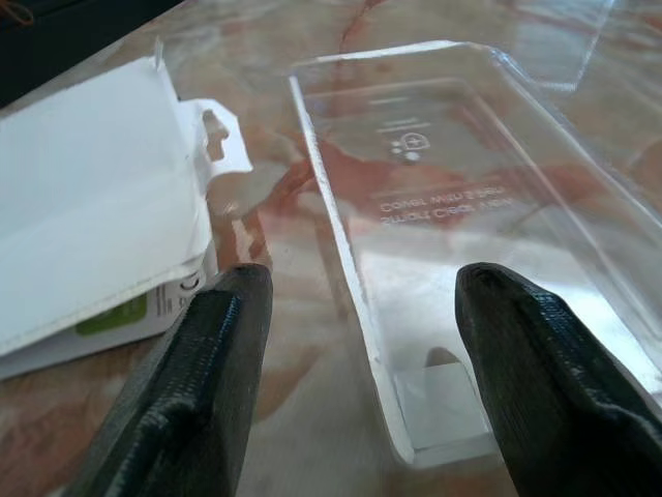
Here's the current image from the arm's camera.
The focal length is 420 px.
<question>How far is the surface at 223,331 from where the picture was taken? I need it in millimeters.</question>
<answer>About 68 millimeters.</answer>
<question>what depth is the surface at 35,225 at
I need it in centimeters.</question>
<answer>About 15 centimeters.</answer>
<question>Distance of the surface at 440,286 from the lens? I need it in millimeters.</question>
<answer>About 134 millimeters.</answer>
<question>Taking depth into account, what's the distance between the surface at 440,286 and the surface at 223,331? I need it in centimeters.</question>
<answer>About 8 centimeters.</answer>
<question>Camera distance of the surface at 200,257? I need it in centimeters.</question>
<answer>About 13 centimeters.</answer>
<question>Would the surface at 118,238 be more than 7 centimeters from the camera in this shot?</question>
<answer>Yep.</answer>
